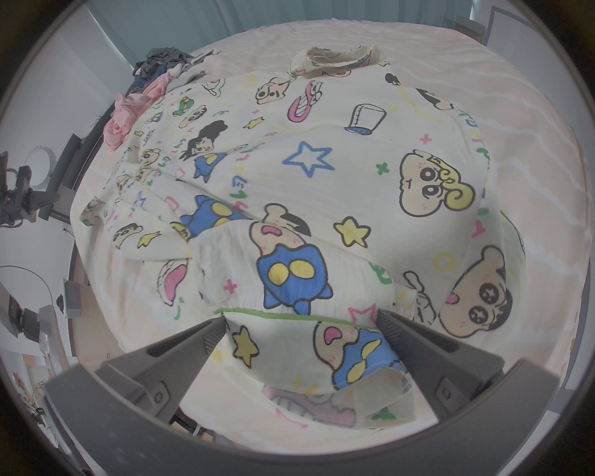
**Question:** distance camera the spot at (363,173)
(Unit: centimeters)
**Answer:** Somewhere near 7.8cm.

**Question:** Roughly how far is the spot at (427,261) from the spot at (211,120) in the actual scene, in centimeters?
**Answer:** 25.3cm or so.

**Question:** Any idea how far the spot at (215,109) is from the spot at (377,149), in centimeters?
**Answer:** ~21.5cm

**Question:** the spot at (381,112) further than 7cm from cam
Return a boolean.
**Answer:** True

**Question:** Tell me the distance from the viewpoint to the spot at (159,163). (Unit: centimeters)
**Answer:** Depth: 14.4cm.

